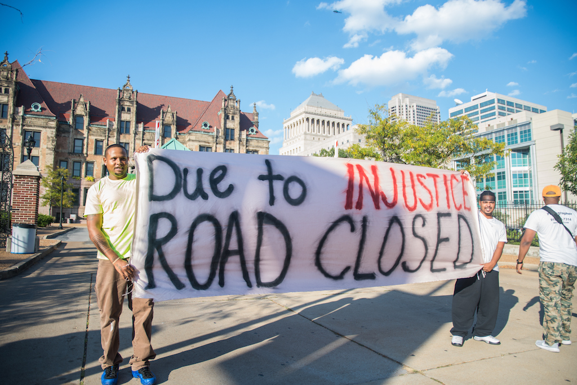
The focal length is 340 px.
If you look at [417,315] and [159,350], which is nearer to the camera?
[159,350]

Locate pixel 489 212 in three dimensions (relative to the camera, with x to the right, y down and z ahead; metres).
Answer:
(2.61, 0.26, 4.36)

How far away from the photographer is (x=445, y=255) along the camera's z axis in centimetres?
422

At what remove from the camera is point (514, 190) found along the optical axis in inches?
2446

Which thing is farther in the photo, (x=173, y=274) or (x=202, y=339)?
(x=202, y=339)

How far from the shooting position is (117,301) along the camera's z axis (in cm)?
299

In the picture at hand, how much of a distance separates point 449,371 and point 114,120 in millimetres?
50430

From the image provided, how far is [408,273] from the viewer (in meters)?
4.03

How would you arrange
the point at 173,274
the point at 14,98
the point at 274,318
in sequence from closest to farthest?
1. the point at 173,274
2. the point at 274,318
3. the point at 14,98

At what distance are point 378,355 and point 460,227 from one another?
1.96 metres

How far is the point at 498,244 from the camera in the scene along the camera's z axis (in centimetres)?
425

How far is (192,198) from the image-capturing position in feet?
10.4

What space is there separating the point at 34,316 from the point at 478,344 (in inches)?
230

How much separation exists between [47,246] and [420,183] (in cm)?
1335

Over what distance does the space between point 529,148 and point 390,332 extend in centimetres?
7183

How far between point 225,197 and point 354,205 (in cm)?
149

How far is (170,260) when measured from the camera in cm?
302

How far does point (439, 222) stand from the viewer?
4297 millimetres

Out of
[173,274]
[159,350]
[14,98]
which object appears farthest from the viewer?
[14,98]

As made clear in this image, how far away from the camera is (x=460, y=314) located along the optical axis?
4105mm

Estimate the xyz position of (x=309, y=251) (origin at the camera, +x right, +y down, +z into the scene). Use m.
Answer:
(0.22, 0.63, 3.56)

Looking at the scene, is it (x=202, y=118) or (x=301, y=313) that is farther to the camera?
(x=202, y=118)

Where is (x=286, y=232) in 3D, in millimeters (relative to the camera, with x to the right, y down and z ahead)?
(-20, 414, 3479)
